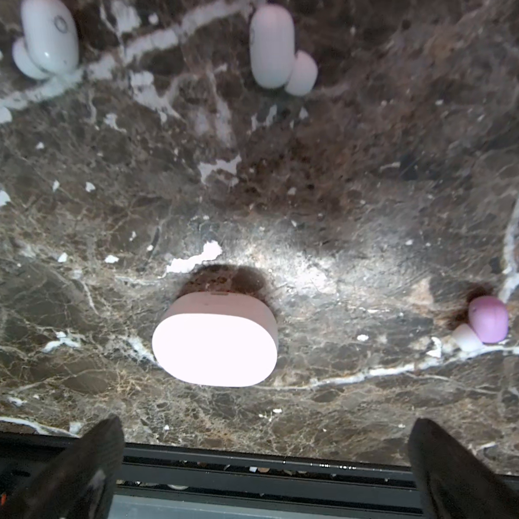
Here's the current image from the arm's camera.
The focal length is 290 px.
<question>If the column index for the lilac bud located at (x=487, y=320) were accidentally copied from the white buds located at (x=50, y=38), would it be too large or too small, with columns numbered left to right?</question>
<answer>Too small.</answer>
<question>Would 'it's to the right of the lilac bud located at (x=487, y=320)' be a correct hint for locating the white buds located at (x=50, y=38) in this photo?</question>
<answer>No.</answer>
